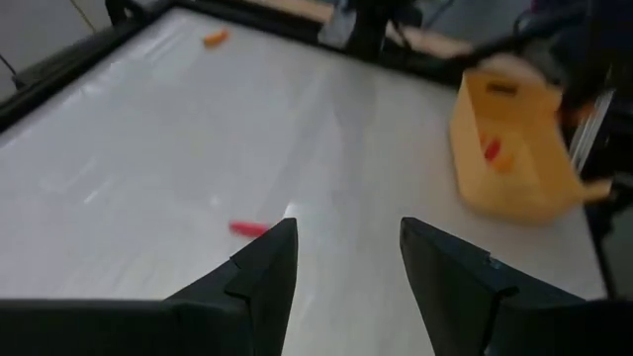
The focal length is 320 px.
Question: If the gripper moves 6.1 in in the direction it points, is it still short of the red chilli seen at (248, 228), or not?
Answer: yes

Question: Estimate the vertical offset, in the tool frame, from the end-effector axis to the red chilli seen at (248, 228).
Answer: 4.3 in down

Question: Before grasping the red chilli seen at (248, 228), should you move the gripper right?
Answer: no

